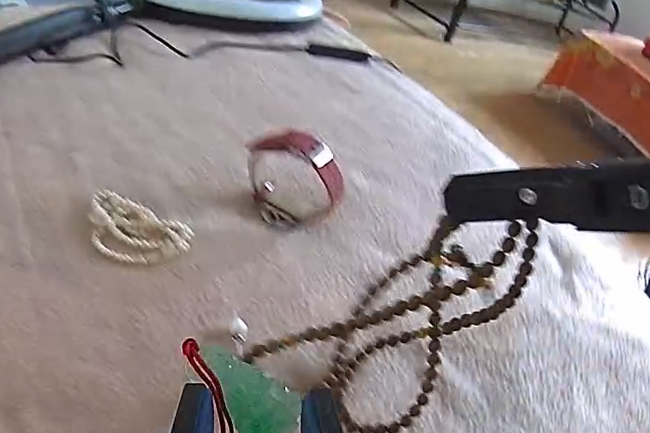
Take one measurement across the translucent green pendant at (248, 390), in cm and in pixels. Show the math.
Actual size: about 1.3 cm
Edge pixels: (231, 417), (261, 371)
Size in the image = sqrt((261 - 231)^2 + (417 - 371)^2) = 55 px
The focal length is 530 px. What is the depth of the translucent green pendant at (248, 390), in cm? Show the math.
Distance from the camera = focal length * actual size / size in the image = 530 * 1.3 / 55 = 12.5 cm
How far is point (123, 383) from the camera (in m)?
0.229
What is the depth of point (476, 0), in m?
2.099
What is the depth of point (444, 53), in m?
1.599
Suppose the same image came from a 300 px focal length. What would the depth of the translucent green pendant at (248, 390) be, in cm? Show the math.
Distance from the camera = focal length * actual size / size in the image = 300 * 1.3 / 55 = 7.1 cm
